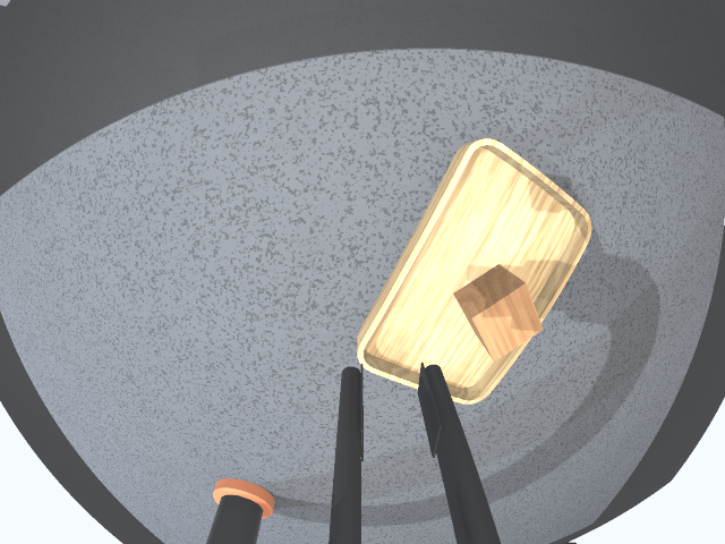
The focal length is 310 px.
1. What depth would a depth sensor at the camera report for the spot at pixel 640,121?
19.9 centimeters
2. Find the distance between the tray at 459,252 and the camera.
23.7 centimeters
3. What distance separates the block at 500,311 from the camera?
20.2 centimeters
